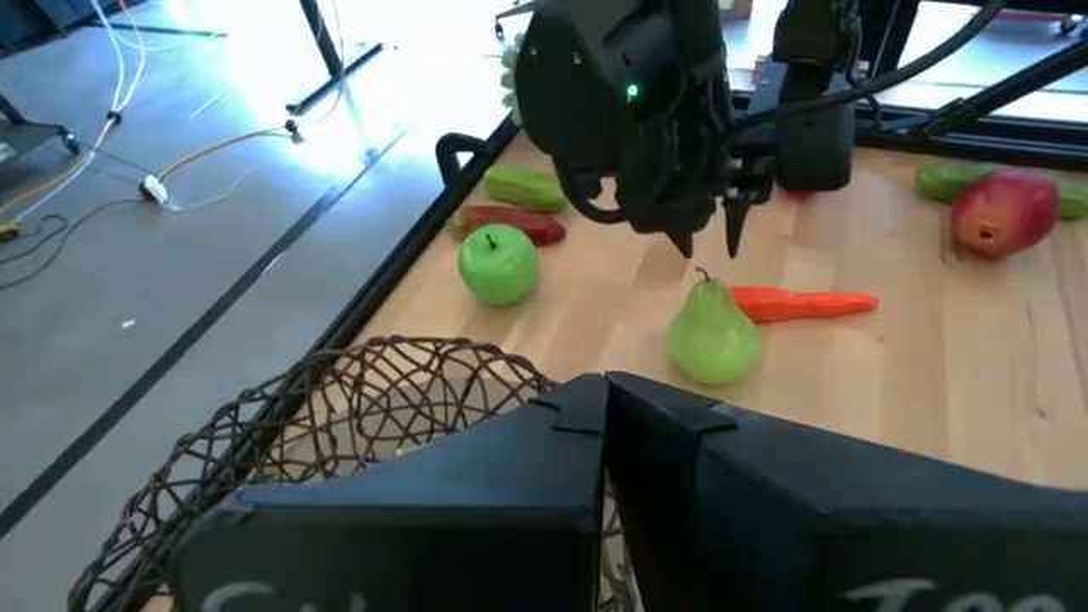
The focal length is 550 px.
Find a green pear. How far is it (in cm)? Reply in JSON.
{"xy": [711, 334], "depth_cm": 47.0}
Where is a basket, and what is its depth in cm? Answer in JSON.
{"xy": [340, 424], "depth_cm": 47.0}
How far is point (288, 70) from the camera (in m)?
3.365
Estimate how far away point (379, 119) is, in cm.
287.3
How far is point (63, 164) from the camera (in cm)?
278.7
